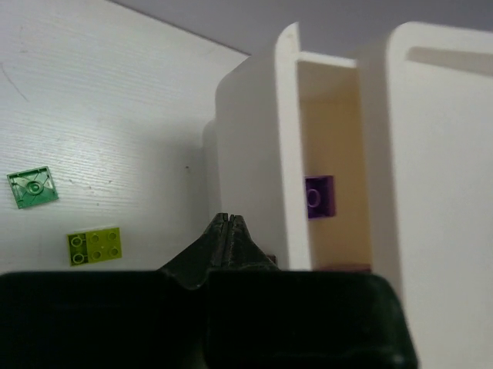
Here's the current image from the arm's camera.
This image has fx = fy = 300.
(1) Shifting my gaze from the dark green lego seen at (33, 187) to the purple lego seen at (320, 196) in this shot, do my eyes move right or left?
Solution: Right.
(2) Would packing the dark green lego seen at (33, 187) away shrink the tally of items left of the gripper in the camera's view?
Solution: Yes.
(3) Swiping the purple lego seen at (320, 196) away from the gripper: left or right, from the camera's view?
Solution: Right.
